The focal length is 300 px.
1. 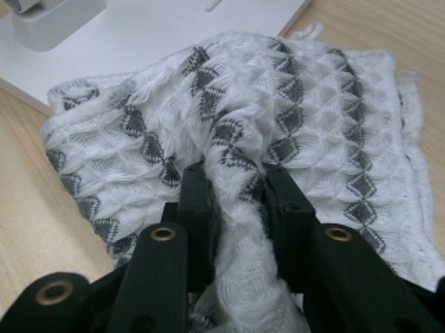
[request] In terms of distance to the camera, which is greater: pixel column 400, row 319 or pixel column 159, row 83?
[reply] My answer is pixel column 159, row 83.
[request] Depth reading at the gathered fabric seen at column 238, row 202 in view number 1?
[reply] Roughly 0.082 metres from the viewpoint.
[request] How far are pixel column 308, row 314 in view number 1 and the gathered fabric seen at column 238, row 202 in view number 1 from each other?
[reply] It's about 0.032 metres.
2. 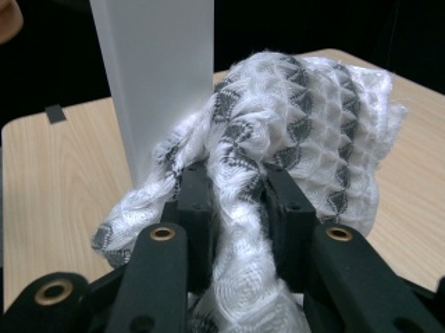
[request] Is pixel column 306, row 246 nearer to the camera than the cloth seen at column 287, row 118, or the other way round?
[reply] Pixel column 306, row 246, by the look of it.
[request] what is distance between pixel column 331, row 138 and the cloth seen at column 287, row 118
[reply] ~0.026 metres
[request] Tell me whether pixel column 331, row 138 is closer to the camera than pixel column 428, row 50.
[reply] yes
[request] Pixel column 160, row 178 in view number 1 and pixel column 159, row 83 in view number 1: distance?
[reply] Best guess: 0.033 metres.
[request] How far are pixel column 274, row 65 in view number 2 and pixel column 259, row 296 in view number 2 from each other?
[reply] 0.077 metres or so.
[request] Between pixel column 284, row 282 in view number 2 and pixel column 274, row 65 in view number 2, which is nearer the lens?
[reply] The nearer one is pixel column 284, row 282 in view number 2.
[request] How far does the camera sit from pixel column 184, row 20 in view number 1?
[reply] It's roughly 0.164 metres from the lens.
